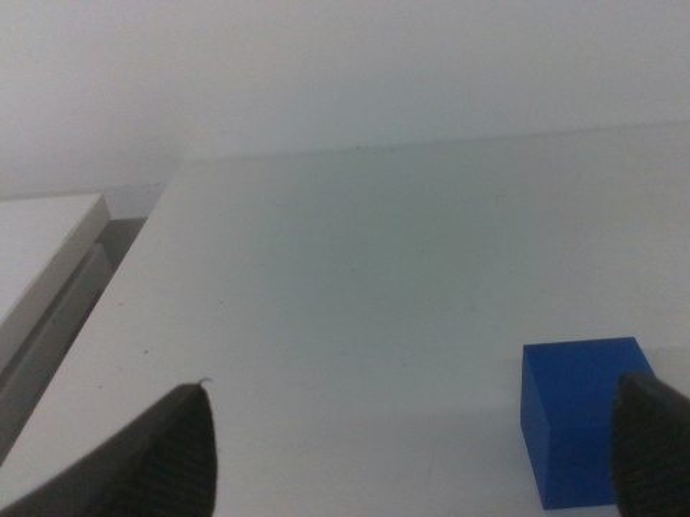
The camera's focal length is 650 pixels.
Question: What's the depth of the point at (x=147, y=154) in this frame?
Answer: 64.7 cm.

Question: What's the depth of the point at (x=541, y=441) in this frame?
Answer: 26.8 cm.

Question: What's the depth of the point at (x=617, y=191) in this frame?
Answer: 50.0 cm.

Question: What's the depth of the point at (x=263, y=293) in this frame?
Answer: 44.4 cm.

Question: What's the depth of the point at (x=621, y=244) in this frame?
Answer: 43.7 cm.

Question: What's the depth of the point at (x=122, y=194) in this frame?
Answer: 67.2 cm.

